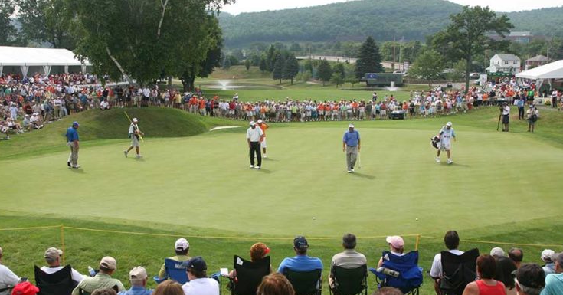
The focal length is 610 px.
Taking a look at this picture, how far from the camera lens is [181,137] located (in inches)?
1432

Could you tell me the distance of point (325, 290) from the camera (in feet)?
38.3

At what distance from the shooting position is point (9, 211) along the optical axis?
648 inches

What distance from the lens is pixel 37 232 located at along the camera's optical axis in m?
14.1

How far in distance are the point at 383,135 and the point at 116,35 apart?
2006cm

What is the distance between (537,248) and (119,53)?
3412 centimetres

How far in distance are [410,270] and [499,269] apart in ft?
6.67

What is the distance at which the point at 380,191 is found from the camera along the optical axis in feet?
61.3

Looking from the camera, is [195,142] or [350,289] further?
[195,142]

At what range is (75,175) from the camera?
2158 cm

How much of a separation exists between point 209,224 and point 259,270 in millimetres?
5429

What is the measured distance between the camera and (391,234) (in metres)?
14.5

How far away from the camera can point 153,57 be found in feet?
139

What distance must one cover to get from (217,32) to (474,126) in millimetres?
29992

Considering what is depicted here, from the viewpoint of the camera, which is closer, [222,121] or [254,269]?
[254,269]

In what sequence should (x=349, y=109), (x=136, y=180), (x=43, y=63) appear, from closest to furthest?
(x=136, y=180), (x=349, y=109), (x=43, y=63)

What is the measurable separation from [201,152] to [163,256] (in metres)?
14.8

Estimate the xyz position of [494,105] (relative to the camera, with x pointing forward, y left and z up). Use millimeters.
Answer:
(53823, -18600, 3678)

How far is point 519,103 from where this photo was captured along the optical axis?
46.1m

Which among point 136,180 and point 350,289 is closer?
point 350,289

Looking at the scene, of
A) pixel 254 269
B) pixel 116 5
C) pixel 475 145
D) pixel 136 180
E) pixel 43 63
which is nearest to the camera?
pixel 254 269

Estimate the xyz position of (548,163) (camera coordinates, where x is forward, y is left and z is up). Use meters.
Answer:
(23.83, -10.31, -0.63)

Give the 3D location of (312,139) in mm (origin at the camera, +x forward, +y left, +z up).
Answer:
(32664, -1636, 409)
